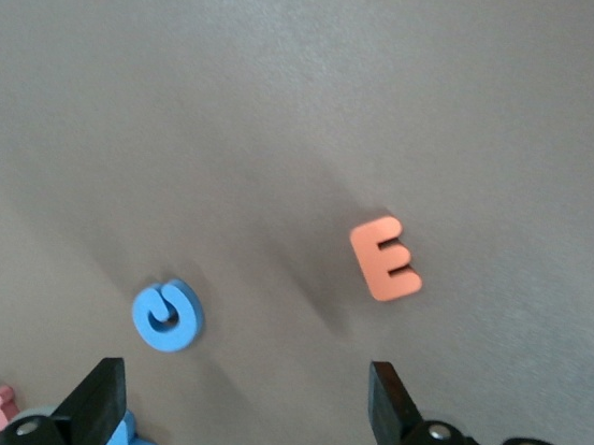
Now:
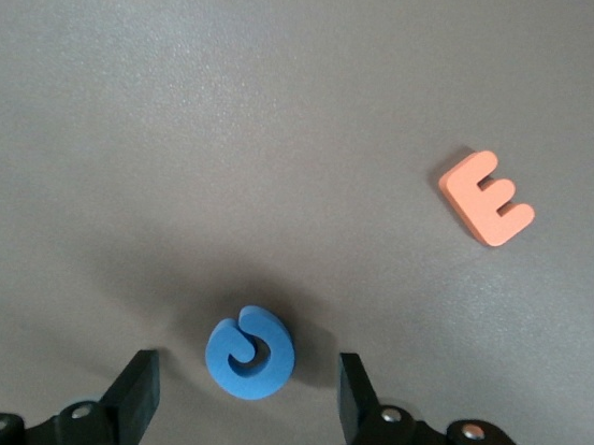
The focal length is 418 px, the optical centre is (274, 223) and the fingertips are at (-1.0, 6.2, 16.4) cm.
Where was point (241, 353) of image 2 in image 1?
[159, 313]
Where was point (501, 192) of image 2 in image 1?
[396, 257]
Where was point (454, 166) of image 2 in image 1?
[362, 224]
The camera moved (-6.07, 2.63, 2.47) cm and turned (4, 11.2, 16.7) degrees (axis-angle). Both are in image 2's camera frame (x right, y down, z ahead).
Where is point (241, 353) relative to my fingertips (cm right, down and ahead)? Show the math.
In image 1: (159, 313)
Lens distortion: small
With the camera's turn undone = (159, 313) rotated by (-4, -11.2, -16.7) degrees = (102, 396)
Shift in x = 102 − 241 = -139 px
Pixels from centre = 102 − 274 = -172 px
Depth = (focal length × move right − pixels from centre × move ahead) / shift = (418 × (-6.07) − (-172) × 2.47) / (-139) = (-2537.26 − (-424.84)) / (-139) = -2112.42 / (-139) = 15.2 cm
Right of the camera = (x − centre x) × depth / focal length = (241 − 274) × 15.2 / 418 = -1.2 cm
Down from the camera = (y − centre y) × depth / focal length = (353 − 223) × 15.2 / 418 = 4.7 cm
Offset = (right, down, depth) − fingertips = (-1.2, 4.7, 15.2) − (-1.0, 6.2, 16.4) = (-0.2, -1.5, -1.2) cm
Between the fingers? maybe
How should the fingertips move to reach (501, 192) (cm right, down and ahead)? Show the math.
In image 1: (396, 257)
Lens distortion: small
With the camera's turn undone = (396, 257) rotated by (-4, -11.2, -16.7) degrees = (321, 261)
Shift in x = 321 − 501 = -180 px
Pixels from centre = 321 − 274 = 47 px
Depth = (focal length × move right − pixels from centre × move ahead) / shift = (418 × (-6.07) − 47 × 2.47) / (-180) = (-2537.26 − 116.09) / (-180) = -2653.35 / (-180) = 14.7 cm
Right of the camera = (x − centre x) × depth / focal length = (501 − 274) × 14.7 / 418 = 8.0 cm
Down from the camera = (y − centre y) × depth / focal length = (192 − 223) × 14.7 / 418 = -1.1 cm
Offset = (right, down, depth) − fingertips = (8.0, -1.1, 14.7) − (-1.0, 6.2, 16.4) = (9.0, -7.3, -1.7) cm
Between the fingers? no
